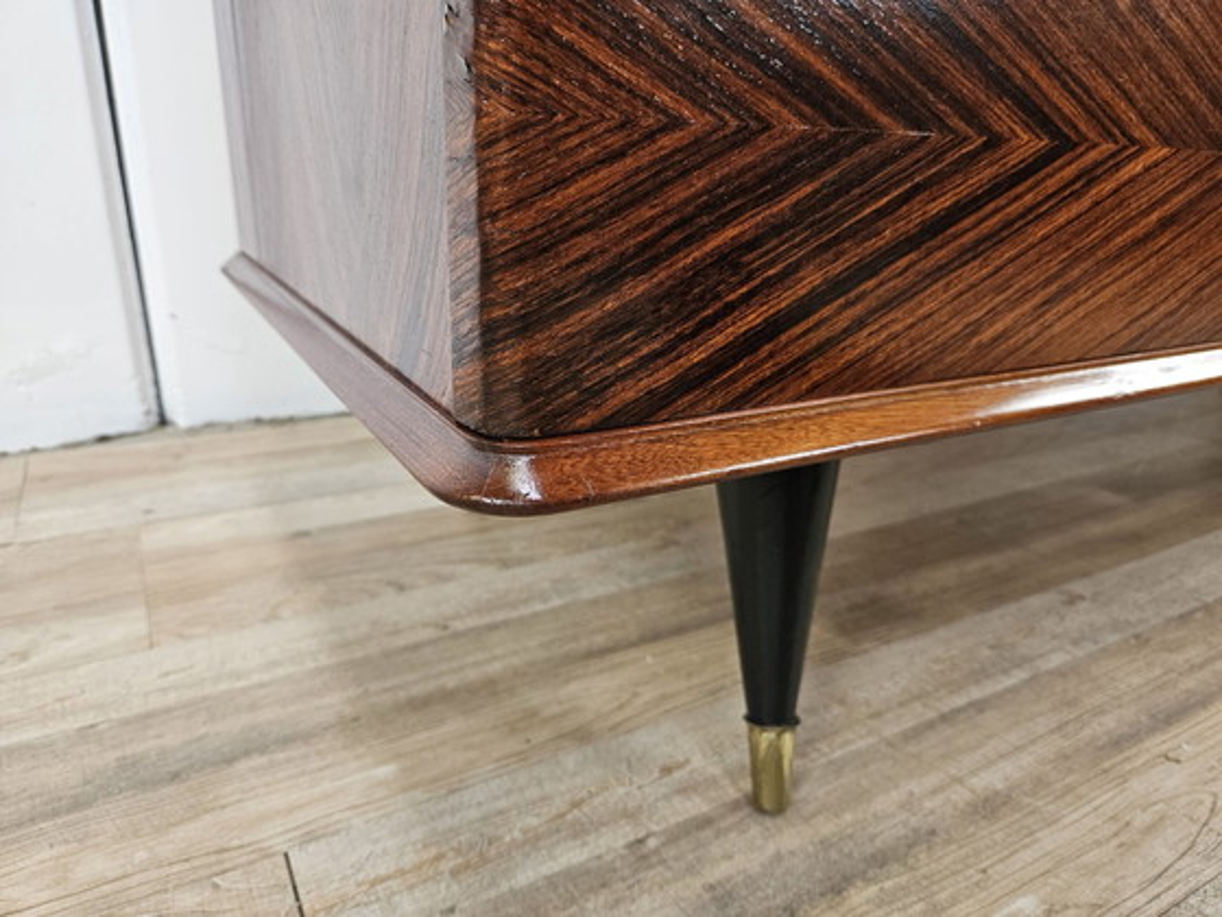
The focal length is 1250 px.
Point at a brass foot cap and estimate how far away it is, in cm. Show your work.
Position in the image: (771, 767)
Opposite edges: (769, 728), (773, 813)
Apparent size = √((773 - 769)² + (813 - 728)²) = 85 px
Real size ≈ 3.9 cm
Depth = focal length · real size / apparent size = 1250 · 3.9 / 85 = 57.4 cm
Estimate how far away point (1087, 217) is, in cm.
45.2
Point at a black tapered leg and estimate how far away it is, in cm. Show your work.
Position in the image: (775, 603)
Opposite edges: (767, 808), (780, 472)
Apparent size = √((780 - 767)² + (808 - 472)²) = 336 px
Real size ≈ 14.2 cm
Depth = focal length · real size / apparent size = 1250 · 14.2 / 336 = 52.8 cm
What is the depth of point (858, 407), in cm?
43.8
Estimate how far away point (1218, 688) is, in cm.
69.3
